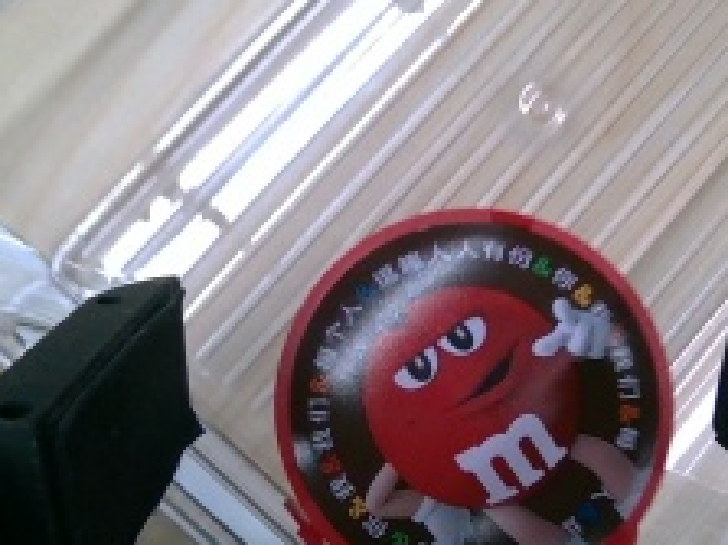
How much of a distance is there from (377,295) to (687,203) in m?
0.126

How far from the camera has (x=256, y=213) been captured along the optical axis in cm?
20.5

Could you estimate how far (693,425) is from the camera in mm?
186

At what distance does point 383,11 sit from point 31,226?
119 millimetres

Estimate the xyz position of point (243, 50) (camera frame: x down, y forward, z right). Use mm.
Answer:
(-65, 215, -35)

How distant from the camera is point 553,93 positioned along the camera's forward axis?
20.7 centimetres

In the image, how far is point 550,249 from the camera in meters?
0.109

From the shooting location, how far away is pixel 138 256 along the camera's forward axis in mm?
204

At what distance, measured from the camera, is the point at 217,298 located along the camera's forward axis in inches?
7.89

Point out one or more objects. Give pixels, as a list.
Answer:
- dark printed ring [471, 406]
- clear plastic rectangular box [723, 125]

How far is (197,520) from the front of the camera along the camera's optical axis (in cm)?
18.8

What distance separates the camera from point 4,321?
0.202m

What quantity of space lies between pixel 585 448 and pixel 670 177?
0.393ft

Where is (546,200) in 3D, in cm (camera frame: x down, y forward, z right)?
(-2.0, 20.1, 5.2)

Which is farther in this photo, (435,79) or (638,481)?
(435,79)

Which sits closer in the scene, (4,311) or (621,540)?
(621,540)

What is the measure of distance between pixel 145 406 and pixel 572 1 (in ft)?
0.593
